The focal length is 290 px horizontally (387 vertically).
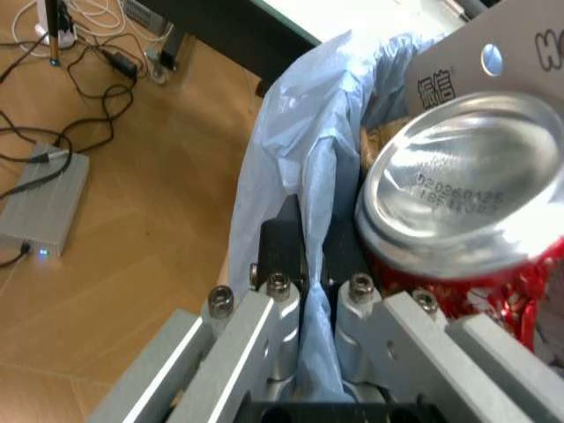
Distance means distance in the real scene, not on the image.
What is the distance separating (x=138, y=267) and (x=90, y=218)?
18.4 centimetres

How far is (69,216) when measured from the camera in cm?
79.3

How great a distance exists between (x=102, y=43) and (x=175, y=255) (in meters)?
0.818

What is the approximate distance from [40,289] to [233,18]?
0.811m

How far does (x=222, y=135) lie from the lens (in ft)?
4.271

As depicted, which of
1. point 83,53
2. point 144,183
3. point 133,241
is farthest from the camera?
point 83,53

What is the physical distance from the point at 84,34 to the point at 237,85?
0.695 metres

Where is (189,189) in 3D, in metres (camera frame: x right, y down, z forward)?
(-0.339, -0.068, 1.074)

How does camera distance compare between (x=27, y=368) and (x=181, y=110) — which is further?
(x=181, y=110)

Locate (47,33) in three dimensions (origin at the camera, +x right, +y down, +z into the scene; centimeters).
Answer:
(-87.5, -51.1, 105.9)

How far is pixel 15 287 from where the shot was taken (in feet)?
2.279

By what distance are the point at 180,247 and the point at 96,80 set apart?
63.4cm

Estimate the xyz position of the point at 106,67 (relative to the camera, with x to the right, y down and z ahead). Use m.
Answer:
(-0.715, -0.453, 1.161)

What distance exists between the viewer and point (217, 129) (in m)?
1.303

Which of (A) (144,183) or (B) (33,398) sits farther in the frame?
(A) (144,183)

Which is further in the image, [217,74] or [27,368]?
[217,74]

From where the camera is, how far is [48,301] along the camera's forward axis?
2.333 feet

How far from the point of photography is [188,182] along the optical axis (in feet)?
3.557

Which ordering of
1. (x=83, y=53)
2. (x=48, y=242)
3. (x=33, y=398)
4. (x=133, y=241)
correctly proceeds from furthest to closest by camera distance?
(x=83, y=53)
(x=133, y=241)
(x=48, y=242)
(x=33, y=398)

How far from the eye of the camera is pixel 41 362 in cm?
65.5

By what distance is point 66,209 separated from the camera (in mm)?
798

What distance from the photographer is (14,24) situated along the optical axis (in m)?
1.043

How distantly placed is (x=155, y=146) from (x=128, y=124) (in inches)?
4.69
